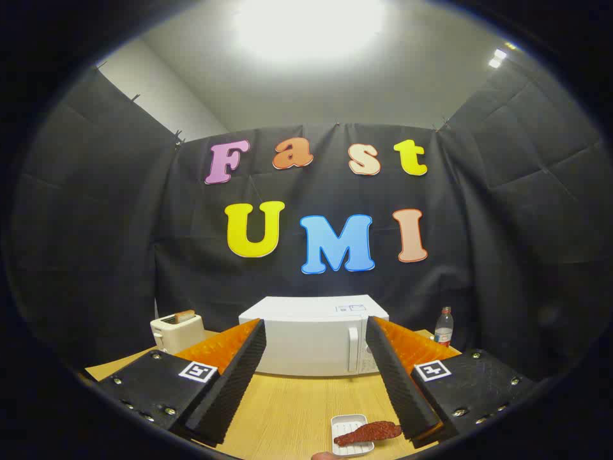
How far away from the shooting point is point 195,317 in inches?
24.58

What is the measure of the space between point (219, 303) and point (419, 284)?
0.935 meters

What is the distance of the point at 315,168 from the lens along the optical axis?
3.423 ft

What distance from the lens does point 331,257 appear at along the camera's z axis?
2.981ft

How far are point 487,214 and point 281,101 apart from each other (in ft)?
8.393

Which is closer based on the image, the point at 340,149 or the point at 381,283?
the point at 381,283

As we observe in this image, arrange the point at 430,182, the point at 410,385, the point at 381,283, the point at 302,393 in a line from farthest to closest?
the point at 430,182, the point at 381,283, the point at 302,393, the point at 410,385

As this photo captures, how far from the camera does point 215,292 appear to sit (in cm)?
88.1

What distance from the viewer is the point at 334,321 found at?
45.0 cm

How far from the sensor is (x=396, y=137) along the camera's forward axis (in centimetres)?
108.0

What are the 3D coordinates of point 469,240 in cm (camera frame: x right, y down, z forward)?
(76.5, 4.8, 77.1)

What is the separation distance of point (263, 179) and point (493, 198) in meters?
1.133

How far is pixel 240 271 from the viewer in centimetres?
91.3

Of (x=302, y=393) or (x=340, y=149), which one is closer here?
(x=302, y=393)

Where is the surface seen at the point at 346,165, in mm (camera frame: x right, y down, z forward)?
(205, -388, 1036)

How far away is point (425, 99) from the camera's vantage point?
1.697 metres

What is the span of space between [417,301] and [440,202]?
587 millimetres

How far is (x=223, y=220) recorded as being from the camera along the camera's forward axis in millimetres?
991

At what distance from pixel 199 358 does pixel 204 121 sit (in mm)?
2961

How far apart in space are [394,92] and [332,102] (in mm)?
766

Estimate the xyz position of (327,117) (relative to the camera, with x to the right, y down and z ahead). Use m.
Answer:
(0.246, -1.696, 2.374)

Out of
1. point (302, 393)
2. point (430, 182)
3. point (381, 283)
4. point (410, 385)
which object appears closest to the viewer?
point (410, 385)

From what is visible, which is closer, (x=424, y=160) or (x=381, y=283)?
(x=381, y=283)
